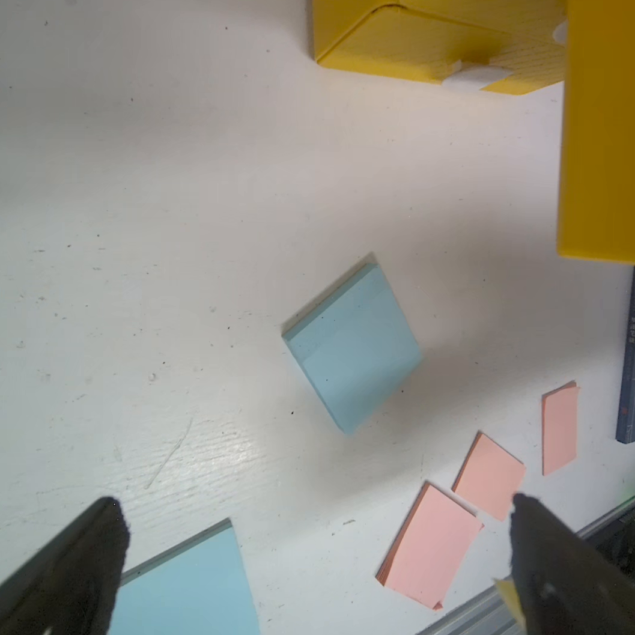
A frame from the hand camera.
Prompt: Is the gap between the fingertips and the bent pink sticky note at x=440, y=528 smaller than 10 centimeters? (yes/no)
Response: No

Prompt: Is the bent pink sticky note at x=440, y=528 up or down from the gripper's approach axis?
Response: Down

